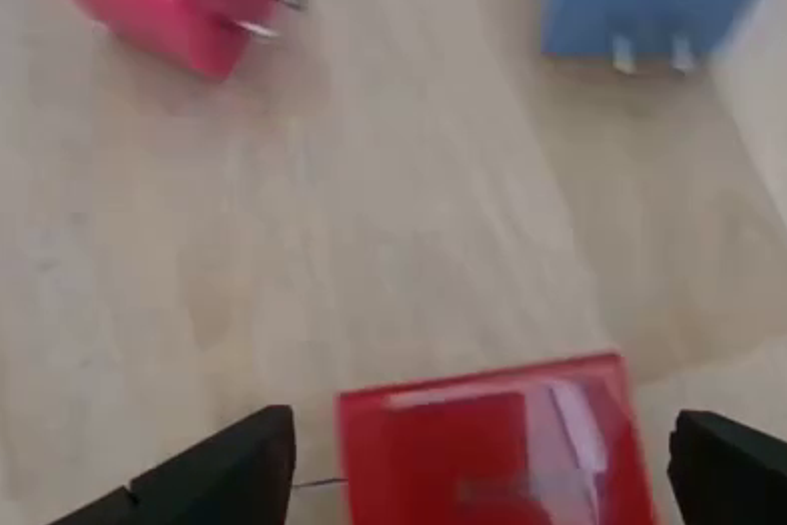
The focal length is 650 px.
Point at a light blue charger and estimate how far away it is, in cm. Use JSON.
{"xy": [637, 7], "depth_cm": 14.2}
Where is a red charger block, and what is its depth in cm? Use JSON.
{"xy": [503, 523], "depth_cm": 11.6}
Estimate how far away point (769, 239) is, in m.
0.150
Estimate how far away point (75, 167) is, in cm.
16.1
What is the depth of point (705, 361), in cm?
14.5
